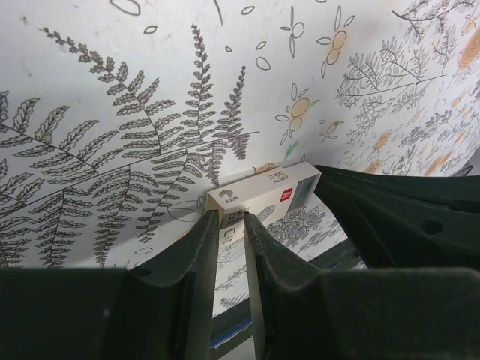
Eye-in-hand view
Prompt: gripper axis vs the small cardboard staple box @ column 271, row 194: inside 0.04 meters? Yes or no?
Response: Yes

